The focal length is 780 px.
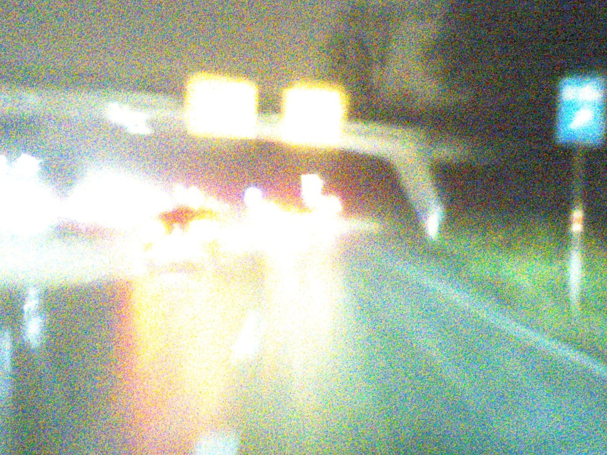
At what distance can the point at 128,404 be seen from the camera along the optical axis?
620 centimetres

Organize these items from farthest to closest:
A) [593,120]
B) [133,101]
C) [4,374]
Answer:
[133,101]
[593,120]
[4,374]

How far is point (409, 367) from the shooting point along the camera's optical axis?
7.36 m

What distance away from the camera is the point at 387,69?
151 feet

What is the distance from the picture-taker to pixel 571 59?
1106 centimetres

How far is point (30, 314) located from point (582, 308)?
772 centimetres

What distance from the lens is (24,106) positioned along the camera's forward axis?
42.8m

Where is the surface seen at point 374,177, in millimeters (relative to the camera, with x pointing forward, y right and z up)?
(46730, 4266, 2852)

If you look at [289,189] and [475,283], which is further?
[289,189]

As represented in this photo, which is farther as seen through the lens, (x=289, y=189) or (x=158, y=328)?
(x=289, y=189)

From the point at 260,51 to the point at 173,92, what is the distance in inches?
210

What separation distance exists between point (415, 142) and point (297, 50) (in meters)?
10.6

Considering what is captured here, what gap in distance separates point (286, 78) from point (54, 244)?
20409 millimetres

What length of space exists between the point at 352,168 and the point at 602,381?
40117 mm

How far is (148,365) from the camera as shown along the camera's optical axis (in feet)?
24.6

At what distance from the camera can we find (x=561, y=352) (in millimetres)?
8084

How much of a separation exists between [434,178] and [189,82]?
17918 mm

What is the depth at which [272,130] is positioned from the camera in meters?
44.9

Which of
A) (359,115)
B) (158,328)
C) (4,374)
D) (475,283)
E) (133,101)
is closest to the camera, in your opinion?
(4,374)

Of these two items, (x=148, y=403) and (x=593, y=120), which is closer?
(x=148, y=403)

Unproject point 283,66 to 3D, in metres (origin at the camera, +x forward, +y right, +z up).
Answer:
(45.54, -1.19, 9.00)

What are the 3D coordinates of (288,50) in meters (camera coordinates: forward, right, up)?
(44.96, -0.90, 9.75)

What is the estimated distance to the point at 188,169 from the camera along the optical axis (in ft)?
145
